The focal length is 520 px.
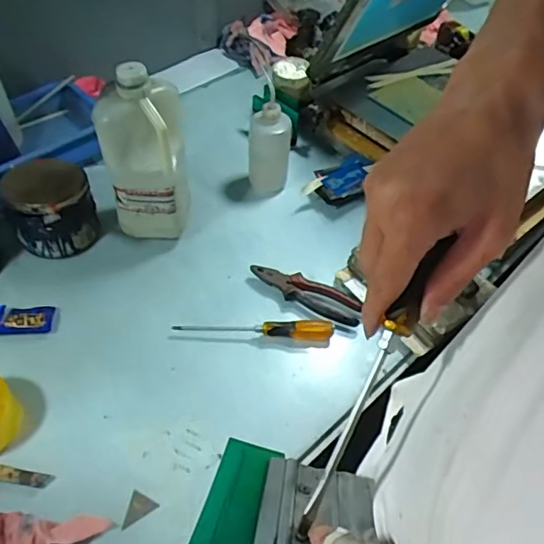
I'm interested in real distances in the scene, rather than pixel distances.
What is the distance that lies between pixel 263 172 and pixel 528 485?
31.24 inches

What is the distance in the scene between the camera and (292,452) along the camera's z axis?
0.710 m

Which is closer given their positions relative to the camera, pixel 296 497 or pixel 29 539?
pixel 296 497

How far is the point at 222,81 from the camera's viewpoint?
1.293 meters

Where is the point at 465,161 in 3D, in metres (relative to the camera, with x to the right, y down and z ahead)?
(0.099, -0.056, 0.267)

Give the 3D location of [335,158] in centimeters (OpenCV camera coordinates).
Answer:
(12.9, -23.2, 106.6)

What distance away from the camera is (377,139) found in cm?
103.3

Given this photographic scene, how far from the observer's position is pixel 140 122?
76.9 cm

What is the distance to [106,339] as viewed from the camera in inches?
31.25

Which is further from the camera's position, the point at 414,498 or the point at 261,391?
the point at 261,391

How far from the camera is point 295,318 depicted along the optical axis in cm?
82.1

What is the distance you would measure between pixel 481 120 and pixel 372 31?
826mm

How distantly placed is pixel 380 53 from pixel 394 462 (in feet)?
3.672

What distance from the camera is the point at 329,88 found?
1.242 metres

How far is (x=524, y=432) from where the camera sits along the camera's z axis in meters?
0.230

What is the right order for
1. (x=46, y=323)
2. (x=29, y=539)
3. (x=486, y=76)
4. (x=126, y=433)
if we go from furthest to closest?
(x=46, y=323) > (x=126, y=433) > (x=29, y=539) > (x=486, y=76)

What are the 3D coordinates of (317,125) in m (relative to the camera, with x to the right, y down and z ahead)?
(0.092, -0.294, 1.051)

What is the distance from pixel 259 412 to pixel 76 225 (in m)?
0.437

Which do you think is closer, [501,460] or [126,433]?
[501,460]

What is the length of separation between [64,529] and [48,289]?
0.374 m

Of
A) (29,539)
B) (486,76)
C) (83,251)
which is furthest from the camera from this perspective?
(83,251)

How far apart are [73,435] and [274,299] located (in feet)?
1.168

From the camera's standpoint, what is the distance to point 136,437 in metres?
0.706
